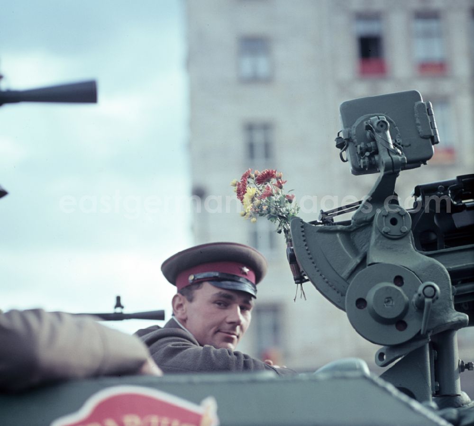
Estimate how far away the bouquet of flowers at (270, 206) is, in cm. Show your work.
Edge pixels: (277, 170), (277, 232)
Physical size ≈ 24.5 cm
Apparent size = 232 - 170 = 62 px
Focal length ≈ 790 px
Depth = focal length · physical size / apparent size = 790 · 24.5 / 62 = 312.2 cm
